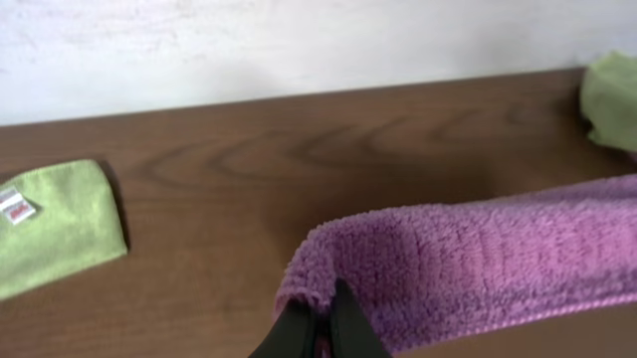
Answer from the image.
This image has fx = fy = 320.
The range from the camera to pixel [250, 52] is 0.445 metres.
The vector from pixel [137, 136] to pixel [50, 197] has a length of 0.124 metres.
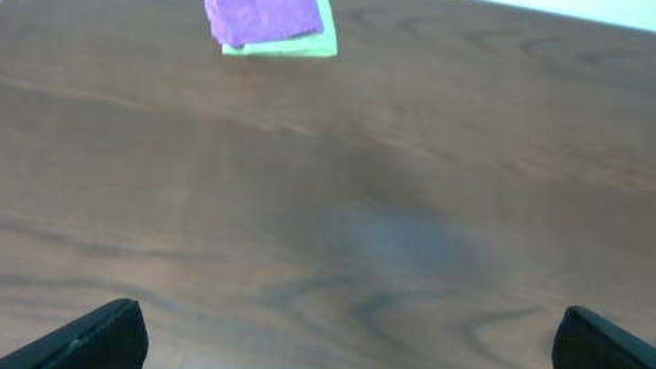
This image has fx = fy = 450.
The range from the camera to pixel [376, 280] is 0.504 metres.
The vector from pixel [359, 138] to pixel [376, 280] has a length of 0.193 metres.
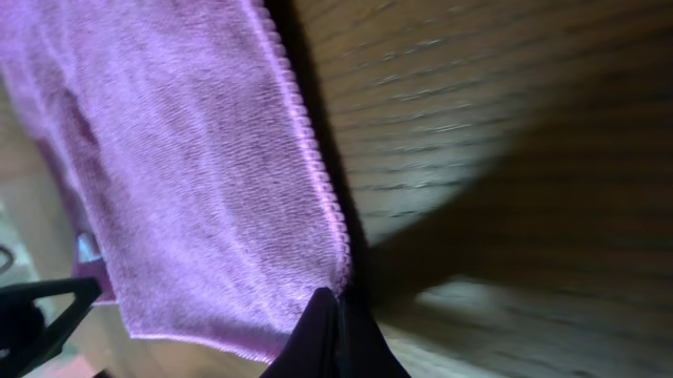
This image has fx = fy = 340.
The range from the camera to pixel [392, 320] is 0.089 metres.
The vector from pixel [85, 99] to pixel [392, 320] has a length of 0.177 metres.
